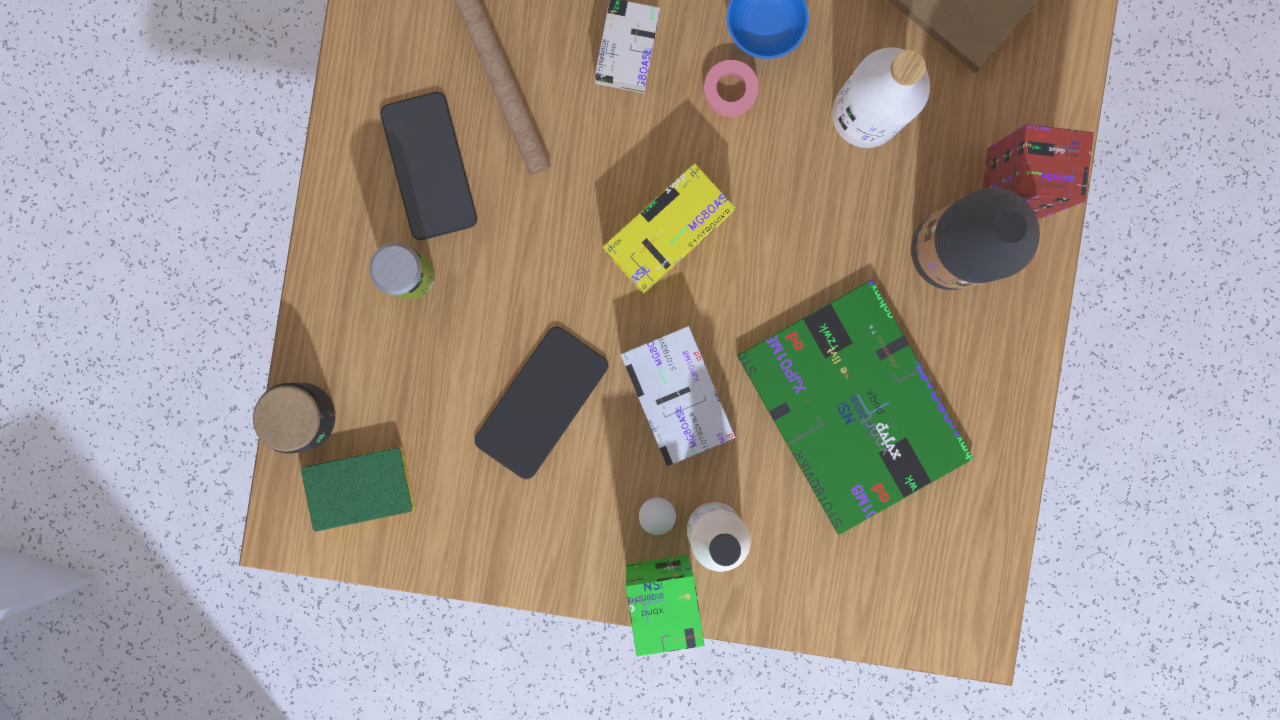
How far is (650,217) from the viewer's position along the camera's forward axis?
1911 millimetres

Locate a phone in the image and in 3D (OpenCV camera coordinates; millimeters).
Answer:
(541, 402), at (-106, 46, 1973)

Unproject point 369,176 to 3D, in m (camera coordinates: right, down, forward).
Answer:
(-0.292, -0.198, 1.982)

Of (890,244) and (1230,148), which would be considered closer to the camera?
(890,244)

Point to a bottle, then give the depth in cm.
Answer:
[976, 240], 171.6 cm

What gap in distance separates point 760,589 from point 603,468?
21.4cm

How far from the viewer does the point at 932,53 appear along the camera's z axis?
1.986m

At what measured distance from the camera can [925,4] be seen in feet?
6.412

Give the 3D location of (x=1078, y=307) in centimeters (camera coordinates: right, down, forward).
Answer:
(70.2, -8.4, 293.6)

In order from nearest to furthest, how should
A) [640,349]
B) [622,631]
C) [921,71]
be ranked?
[921,71], [640,349], [622,631]

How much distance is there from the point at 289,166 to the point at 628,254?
3.855ft

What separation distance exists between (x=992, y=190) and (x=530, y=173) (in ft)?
1.654

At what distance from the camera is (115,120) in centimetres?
293.0

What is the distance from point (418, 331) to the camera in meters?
1.981

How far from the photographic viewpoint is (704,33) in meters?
1.985

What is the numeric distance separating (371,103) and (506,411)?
364mm

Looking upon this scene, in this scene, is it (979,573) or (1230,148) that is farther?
(1230,148)

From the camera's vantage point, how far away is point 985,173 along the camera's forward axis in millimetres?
1976

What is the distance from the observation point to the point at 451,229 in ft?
6.475
